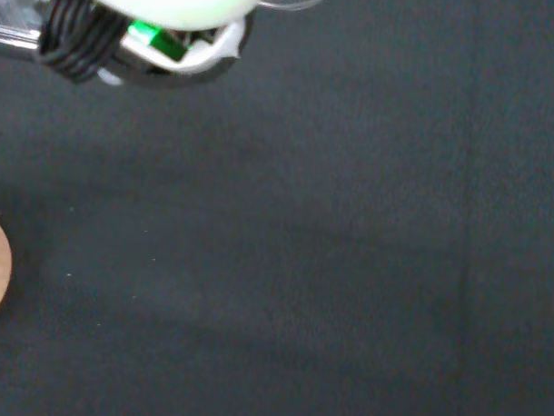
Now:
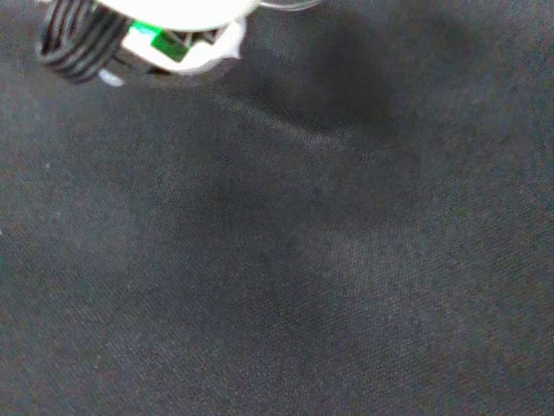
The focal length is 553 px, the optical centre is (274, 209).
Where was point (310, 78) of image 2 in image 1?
[289, 209]
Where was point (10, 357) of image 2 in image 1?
[143, 361]
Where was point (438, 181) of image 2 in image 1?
[354, 270]
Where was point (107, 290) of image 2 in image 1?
[188, 327]
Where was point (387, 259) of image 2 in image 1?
[327, 311]
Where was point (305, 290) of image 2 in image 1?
[287, 327]
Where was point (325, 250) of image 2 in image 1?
[297, 306]
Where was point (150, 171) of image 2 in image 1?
[205, 262]
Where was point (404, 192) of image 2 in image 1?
[337, 275]
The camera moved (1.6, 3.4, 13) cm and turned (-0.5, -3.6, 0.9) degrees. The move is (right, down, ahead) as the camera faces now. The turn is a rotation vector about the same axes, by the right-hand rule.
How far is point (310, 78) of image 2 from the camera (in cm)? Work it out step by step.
Same point in image 1: (289, 209)
Lens distortion: small
With the camera's turn undone = (289, 209) rotated by (0.5, 3.6, -0.9) degrees = (324, 204)
Disparity in y = 204 - 78 = 126 px
Pixels from centre = 204 - 209 = -5 px
Depth = (focal length · move down - pixels from centre · move ahead) / disparity = (553 · 3.4 - (-5) · 13) / 126 = (1880.2 - (-65)) / 126 = 1945.2 / 126 = 15.4 cm
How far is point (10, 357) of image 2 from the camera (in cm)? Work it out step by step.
Same point in image 1: (143, 361)
Lens distortion: small
With the camera's turn undone = (143, 361) rotated by (0.5, 3.6, -0.9) degrees = (182, 356)
Disparity in x = 182 - 10 = 172 px
Pixels from centre = 182 - 274 = -92 px
Depth = (focal length · move right - pixels from centre · move ahead) / disparity = (553 · 1.6 - (-92) · 13) / 172 = (884.8 - (-1196)) / 172 = 2080.8 / 172 = 12.1 cm
